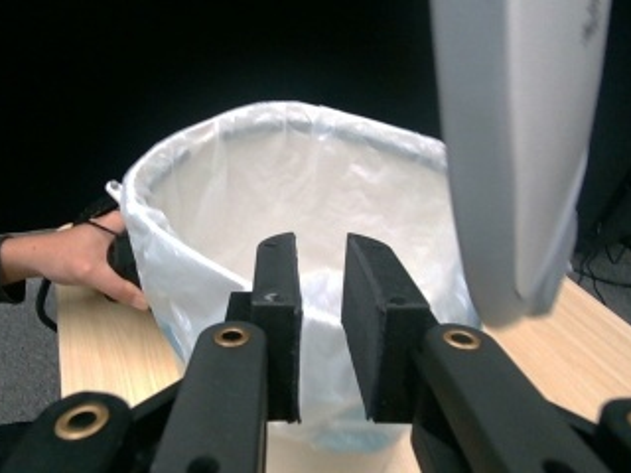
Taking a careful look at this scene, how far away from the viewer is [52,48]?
74.0 centimetres

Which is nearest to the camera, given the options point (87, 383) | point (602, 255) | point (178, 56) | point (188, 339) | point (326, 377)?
point (326, 377)

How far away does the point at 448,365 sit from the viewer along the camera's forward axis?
0.064 metres

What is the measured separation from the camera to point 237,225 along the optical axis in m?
0.330

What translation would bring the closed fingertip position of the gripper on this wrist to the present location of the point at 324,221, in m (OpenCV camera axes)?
(0.008, -0.019, 0.245)

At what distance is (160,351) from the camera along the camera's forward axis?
0.414 m

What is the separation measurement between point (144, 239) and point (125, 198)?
3.0cm

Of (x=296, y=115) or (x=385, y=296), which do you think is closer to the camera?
(x=385, y=296)

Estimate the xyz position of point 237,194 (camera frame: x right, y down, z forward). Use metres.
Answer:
(-0.060, -0.032, 0.323)

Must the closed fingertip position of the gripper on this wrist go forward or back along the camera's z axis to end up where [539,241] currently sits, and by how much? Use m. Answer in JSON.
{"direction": "forward", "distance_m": 0.025}

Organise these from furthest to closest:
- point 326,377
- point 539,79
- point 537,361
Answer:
point 537,361, point 326,377, point 539,79

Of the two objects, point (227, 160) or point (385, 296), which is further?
point (227, 160)

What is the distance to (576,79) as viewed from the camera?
0.144 m

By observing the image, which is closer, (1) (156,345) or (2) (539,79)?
(2) (539,79)

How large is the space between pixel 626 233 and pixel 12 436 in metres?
1.927

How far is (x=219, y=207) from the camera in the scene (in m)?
0.315

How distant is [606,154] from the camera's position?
133.9 cm

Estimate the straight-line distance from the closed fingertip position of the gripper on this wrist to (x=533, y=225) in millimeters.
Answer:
65

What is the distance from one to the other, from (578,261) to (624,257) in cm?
23.9

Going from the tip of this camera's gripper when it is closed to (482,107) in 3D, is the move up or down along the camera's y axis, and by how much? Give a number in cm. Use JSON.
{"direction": "up", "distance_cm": 3.4}

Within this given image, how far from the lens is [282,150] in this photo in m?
0.328

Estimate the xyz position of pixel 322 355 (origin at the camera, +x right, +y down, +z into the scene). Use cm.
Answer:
(0.2, 4.6, 16.6)

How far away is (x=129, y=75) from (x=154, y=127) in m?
0.119

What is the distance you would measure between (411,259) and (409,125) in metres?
0.831

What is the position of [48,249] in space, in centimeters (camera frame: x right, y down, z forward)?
(-24.7, 1.2, 37.4)

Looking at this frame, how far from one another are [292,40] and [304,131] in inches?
24.81

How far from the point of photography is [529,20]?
0.094 metres
